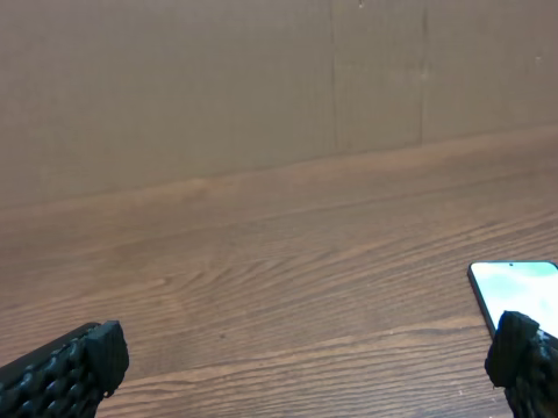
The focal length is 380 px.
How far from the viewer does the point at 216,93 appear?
1.843 feet

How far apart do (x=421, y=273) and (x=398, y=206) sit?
0.429 ft

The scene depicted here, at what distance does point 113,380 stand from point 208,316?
0.844ft

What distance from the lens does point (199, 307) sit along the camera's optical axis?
35.4 centimetres

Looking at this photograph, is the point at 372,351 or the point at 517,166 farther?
the point at 517,166

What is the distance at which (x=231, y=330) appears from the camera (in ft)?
1.064

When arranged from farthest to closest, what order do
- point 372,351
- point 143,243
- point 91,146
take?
point 91,146, point 143,243, point 372,351

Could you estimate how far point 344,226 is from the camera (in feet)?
1.444

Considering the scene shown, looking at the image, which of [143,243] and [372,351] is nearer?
[372,351]

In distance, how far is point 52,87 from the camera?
534mm

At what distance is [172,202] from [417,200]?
33.9cm

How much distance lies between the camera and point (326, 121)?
0.598 metres

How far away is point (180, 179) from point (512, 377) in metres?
0.577

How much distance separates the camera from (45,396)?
0.233 feet

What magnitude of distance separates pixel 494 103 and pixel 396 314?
477 millimetres

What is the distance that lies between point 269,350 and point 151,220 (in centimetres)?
28.5

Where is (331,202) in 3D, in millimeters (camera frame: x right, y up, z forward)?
(70, 8, 493)

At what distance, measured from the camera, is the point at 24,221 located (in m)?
0.560

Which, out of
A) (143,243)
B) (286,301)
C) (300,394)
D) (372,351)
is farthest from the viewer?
(143,243)

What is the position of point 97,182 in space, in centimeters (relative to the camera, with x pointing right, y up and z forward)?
(-28.4, 4.1, 60.0)

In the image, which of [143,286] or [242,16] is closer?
[143,286]

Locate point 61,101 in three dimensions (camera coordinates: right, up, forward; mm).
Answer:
(-307, 152, 542)

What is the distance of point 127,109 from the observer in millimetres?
558
